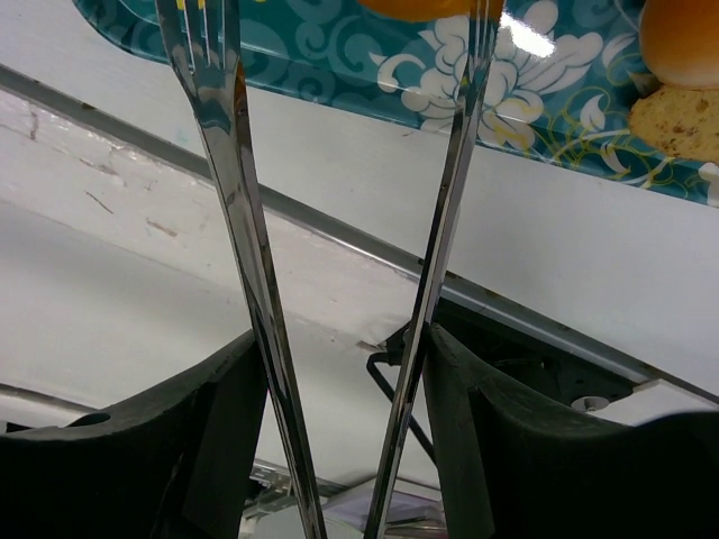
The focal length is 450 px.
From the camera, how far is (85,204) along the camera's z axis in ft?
0.84

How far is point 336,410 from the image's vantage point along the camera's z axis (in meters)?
0.47

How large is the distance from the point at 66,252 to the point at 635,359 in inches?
16.78

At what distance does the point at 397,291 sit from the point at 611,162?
0.14 metres

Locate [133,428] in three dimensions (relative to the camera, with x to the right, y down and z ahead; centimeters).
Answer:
(-3.4, 2.3, 6.5)

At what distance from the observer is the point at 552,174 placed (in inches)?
8.29

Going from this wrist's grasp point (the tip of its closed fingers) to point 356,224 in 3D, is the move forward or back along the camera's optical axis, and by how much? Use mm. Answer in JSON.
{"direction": "forward", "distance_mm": 101}

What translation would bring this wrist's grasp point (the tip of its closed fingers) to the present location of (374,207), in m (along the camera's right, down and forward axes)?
(0.012, -0.054, 0.090)

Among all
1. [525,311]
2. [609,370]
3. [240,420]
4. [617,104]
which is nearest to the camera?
[240,420]

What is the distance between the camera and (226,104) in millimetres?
97

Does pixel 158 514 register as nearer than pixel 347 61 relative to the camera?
Yes

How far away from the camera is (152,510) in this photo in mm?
66

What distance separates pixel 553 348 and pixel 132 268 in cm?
31.2

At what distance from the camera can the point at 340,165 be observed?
21.9cm

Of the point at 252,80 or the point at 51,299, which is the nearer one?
the point at 252,80

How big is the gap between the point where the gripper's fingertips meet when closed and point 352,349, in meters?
0.22

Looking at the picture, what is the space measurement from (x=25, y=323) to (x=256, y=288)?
1.328ft

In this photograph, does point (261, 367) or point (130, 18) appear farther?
point (130, 18)

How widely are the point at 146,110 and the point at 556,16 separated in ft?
0.58

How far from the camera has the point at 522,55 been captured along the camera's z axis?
167 millimetres

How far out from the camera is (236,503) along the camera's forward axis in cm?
10.7

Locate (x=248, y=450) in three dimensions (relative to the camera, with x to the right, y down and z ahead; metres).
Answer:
(-0.030, 0.048, 0.119)

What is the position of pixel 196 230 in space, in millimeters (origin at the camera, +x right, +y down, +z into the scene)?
(-99, -25, 265)

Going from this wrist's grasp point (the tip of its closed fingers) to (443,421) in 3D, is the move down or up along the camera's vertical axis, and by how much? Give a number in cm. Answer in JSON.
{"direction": "down", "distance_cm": 1.9}

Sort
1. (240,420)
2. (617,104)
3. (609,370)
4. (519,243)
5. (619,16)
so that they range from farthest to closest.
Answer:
(609,370) > (519,243) > (617,104) > (619,16) > (240,420)

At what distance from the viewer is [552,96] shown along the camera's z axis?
17.8cm

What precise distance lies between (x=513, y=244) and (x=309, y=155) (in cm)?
12.3
